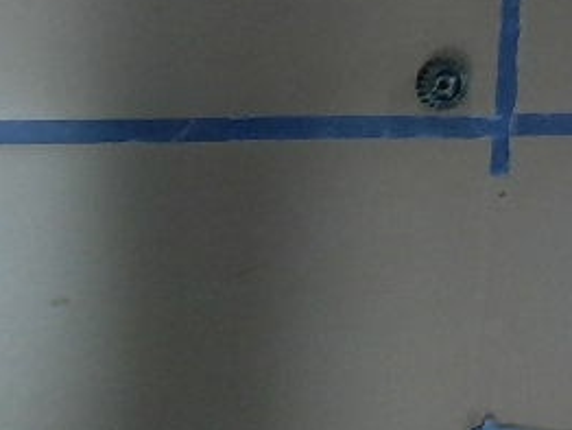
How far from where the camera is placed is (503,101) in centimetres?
44.2

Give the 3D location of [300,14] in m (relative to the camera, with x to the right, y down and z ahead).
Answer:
(0.006, -0.084, 0.421)

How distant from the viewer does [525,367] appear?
1.546 ft

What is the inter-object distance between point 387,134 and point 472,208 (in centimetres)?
5.2

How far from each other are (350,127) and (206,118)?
6.2 centimetres

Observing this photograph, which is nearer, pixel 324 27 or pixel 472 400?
pixel 324 27

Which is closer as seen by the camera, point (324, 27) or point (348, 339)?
point (324, 27)

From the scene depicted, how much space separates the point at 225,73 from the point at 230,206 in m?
0.06

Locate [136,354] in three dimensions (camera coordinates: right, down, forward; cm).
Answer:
(-6.6, 6.1, 44.3)

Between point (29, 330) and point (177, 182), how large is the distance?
91 mm

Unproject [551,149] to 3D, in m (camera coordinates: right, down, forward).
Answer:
(0.117, -0.029, 0.450)

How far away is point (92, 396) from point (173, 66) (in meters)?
0.15

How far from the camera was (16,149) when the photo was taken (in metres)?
0.42

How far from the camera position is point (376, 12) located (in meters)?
0.43

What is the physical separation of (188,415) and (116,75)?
0.506ft

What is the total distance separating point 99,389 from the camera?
44.3 centimetres

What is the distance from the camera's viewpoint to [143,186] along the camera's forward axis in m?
0.43

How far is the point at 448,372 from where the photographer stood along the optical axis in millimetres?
466

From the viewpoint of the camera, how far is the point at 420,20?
0.43m

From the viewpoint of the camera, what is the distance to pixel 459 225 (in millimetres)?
452
